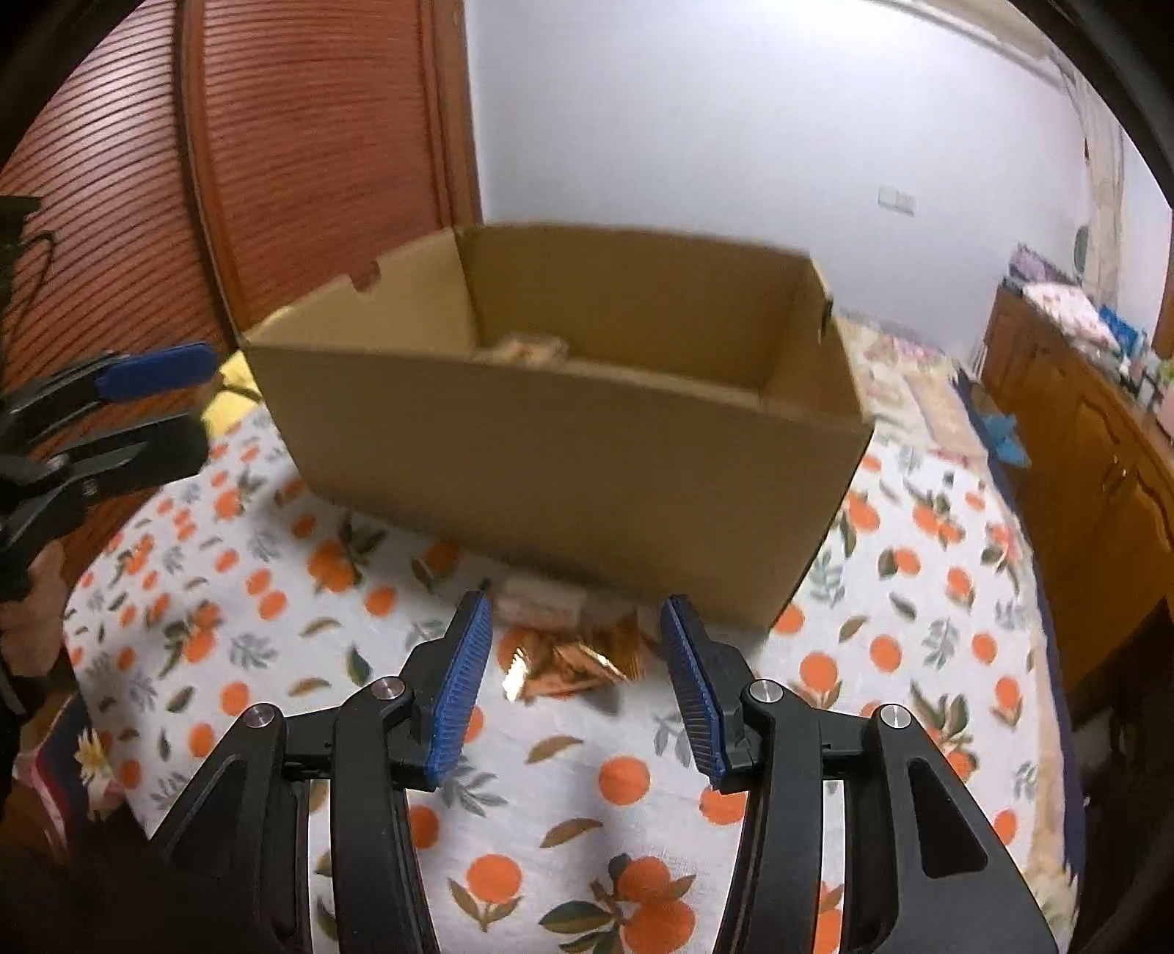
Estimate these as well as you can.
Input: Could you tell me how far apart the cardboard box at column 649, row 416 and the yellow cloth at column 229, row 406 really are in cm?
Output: 62.5
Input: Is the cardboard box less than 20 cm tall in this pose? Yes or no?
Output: yes
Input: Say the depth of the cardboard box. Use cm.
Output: 13.6
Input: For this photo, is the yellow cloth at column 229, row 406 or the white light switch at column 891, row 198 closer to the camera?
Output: yellow cloth
